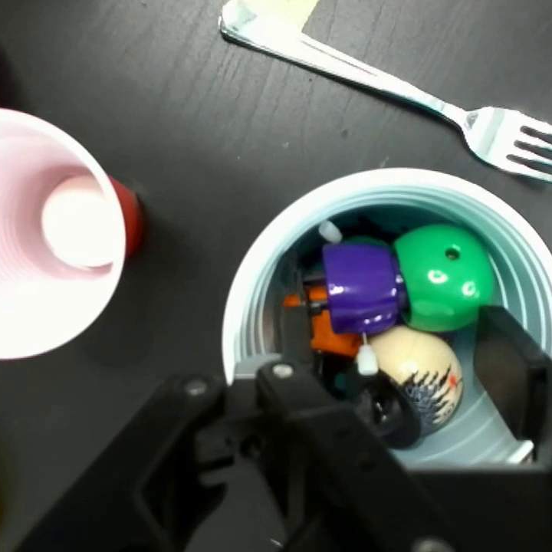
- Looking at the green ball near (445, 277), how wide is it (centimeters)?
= 2.5
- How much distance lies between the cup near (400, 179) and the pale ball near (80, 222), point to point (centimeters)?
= 16.0
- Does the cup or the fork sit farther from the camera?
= fork
